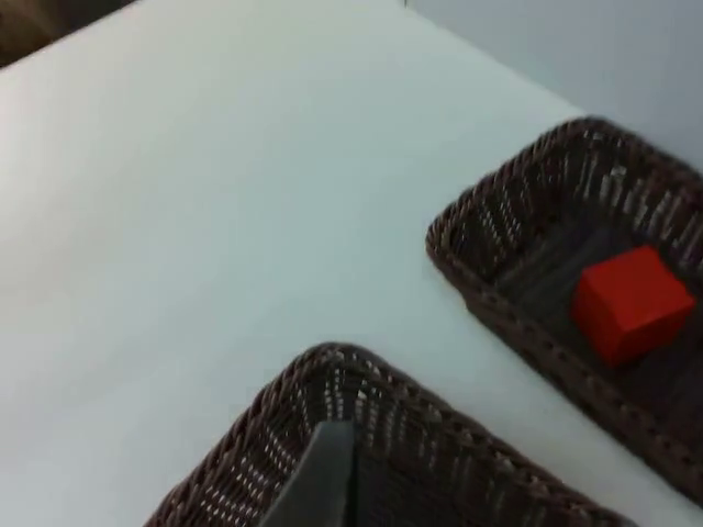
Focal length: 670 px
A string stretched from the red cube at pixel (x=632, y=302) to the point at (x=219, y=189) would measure 14 in.
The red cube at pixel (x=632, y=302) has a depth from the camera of 17 in.
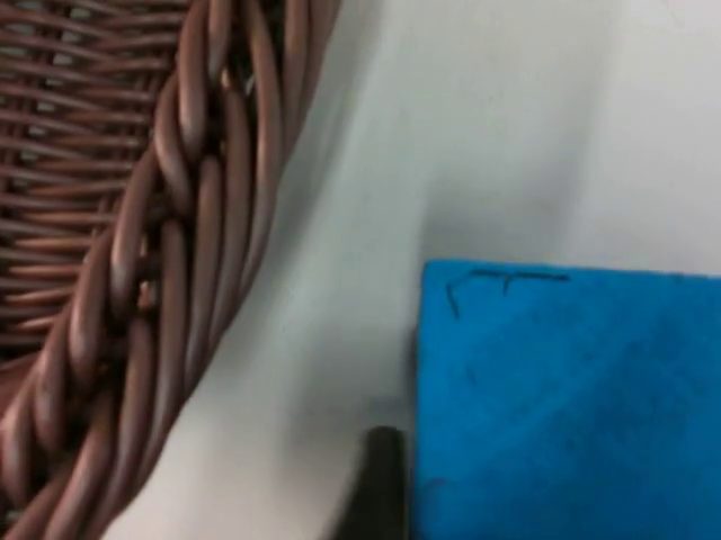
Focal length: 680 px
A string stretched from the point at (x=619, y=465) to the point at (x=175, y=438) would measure 3 in.
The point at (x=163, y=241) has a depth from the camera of 3 in.
